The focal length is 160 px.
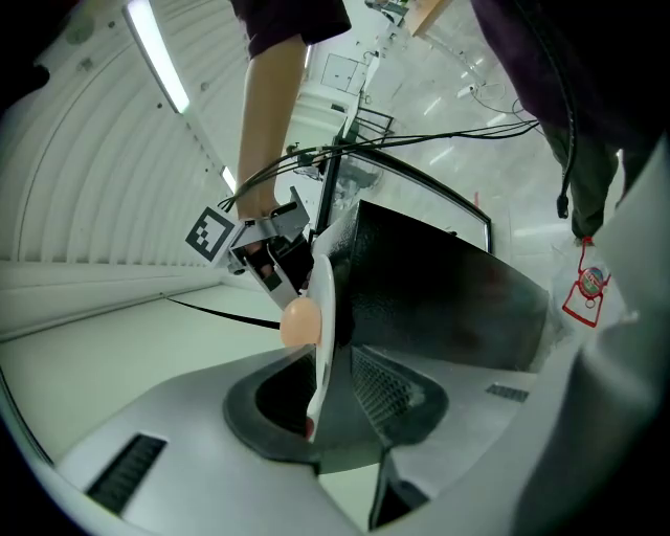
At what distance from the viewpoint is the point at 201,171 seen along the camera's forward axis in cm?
190.6

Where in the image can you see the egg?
(299,322)

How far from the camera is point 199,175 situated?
1.898 meters

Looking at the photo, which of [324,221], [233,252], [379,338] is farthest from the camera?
[324,221]

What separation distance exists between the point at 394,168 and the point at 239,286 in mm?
3704

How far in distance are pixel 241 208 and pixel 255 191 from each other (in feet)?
0.105

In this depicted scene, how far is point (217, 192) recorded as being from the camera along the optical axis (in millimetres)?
2599

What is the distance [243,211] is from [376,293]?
200 millimetres

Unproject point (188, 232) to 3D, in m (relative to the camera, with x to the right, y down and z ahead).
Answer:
(-0.176, -0.040, 0.148)

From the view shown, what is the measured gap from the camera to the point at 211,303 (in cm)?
172.2

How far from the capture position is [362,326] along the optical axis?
11.1cm

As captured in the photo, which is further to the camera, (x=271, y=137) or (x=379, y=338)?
(x=271, y=137)

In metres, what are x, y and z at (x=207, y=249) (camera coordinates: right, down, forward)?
(-0.146, -0.018, 0.152)

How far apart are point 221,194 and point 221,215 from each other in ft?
12.423

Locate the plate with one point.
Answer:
[324, 315]

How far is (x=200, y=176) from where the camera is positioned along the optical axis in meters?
1.935

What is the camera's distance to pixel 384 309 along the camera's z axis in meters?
0.116

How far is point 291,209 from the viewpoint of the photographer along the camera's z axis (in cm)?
20.4
